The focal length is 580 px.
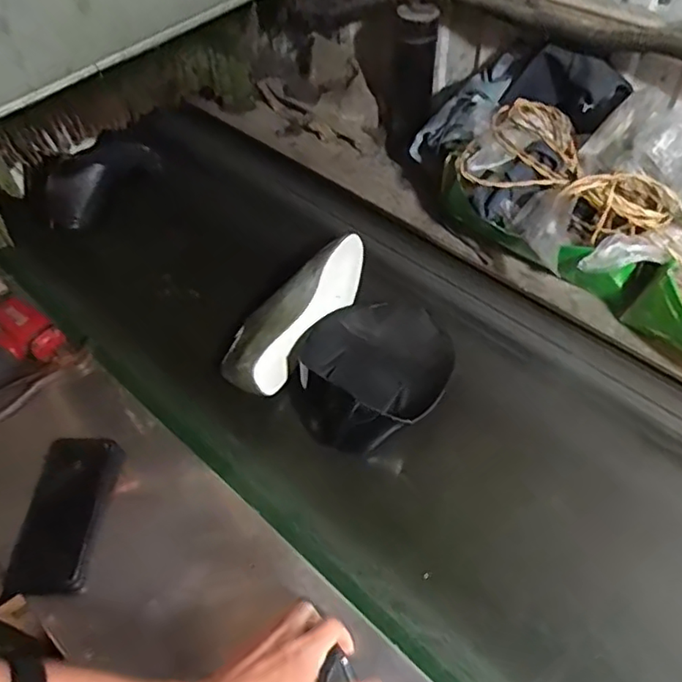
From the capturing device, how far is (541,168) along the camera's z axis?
787 mm

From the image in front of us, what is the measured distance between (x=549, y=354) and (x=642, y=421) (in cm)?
15.9

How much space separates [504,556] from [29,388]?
61.6 cm

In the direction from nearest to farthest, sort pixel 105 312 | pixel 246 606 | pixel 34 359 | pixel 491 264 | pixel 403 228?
pixel 246 606
pixel 34 359
pixel 491 264
pixel 403 228
pixel 105 312

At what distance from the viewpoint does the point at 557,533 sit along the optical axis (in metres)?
0.660

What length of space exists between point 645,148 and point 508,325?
1.000ft

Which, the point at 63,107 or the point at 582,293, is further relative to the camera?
the point at 63,107

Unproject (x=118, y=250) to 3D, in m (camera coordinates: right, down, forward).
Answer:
(-0.416, -0.169, 1.100)

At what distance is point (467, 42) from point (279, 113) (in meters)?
0.654

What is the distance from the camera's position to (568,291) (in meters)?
0.837

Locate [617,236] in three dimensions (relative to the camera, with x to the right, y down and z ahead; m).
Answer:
(0.344, -0.129, 0.729)

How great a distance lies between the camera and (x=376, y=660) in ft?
1.767

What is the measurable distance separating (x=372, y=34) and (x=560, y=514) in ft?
3.018

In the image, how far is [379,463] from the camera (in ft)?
2.285

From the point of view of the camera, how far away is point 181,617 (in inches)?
23.08

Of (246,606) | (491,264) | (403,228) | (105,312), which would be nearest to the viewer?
(246,606)

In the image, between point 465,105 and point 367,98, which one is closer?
point 465,105

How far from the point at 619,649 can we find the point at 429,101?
879mm

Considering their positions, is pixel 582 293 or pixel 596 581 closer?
pixel 596 581

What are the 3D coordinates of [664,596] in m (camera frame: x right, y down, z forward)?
(0.353, 0.279, 0.628)

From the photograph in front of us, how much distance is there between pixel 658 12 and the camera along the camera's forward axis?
717mm

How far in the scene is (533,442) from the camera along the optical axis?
2.495 ft

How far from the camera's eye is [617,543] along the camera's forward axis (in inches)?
26.38
